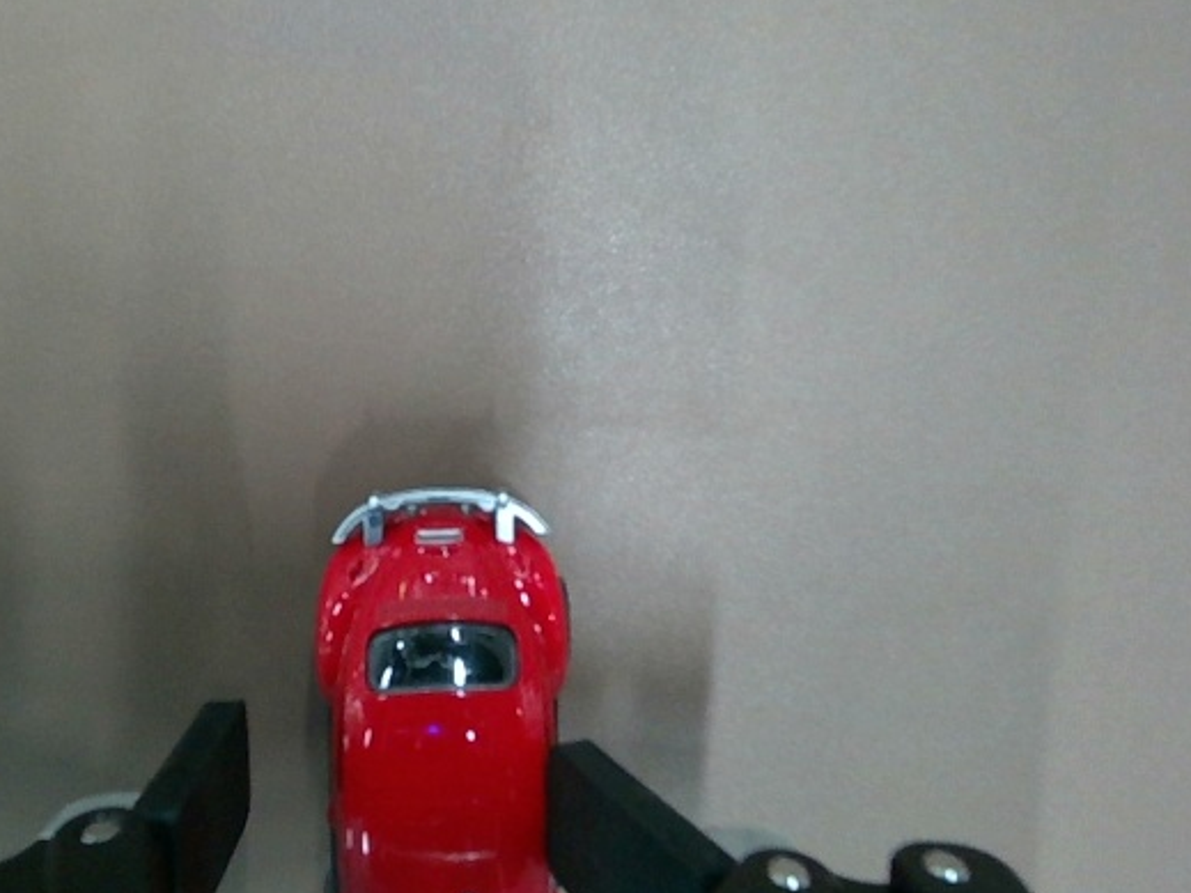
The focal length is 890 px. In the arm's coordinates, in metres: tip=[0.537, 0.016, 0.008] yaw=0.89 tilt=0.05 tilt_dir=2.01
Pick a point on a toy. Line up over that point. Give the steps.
Toy: pixel (444, 604)
Spot straight below the gripper: (413, 753)
Gap right in the picture: about 0.007 m
Gap up in the picture: about 0.035 m
Picture right, in the arm's axes = (cos(yaw), sin(yaw)) = (cos(0.89), sin(0.89)) = (0.629, 0.777)
Picture up, in the arm's axes = (-sin(yaw), cos(yaw)) = (-0.777, 0.629)
Move = gap right * picture right + gap up * picture up = 0.007 * (0.629, 0.777) + 0.035 * (-0.777, 0.629) = (-0.023, 0.027) m
New position = tip + move = (0.537, 0.016) + (-0.023, 0.027) = (0.514, 0.043) m
Distance to move = sqrt((-0.023)^2 + 0.027^2) = 0.035 m
Lined up before moving (within 0.02 m)? 0.035 >= 0.02, so no
